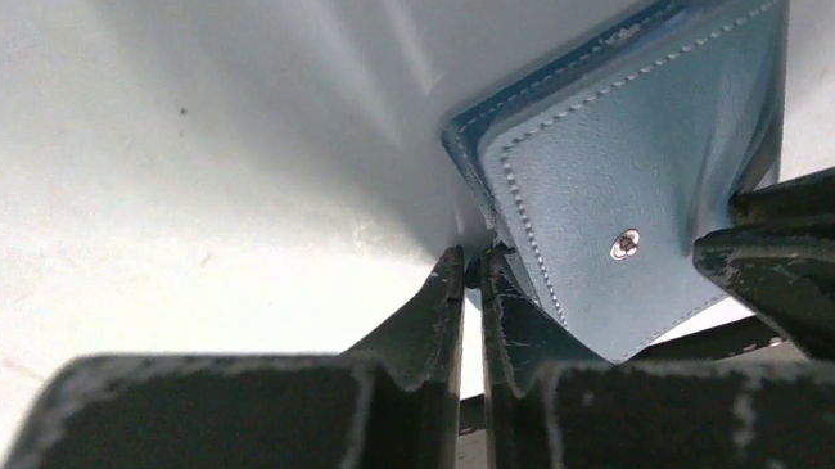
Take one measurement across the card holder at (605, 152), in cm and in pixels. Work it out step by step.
Real size ≈ 7.4 cm
Edge pixels: (513, 250), (782, 95)
Apparent size = √((782 − 513)² + (250 − 95)²) = 310 px
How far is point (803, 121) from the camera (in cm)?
15.4
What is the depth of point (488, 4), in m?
0.11
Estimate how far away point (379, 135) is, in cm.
12.2
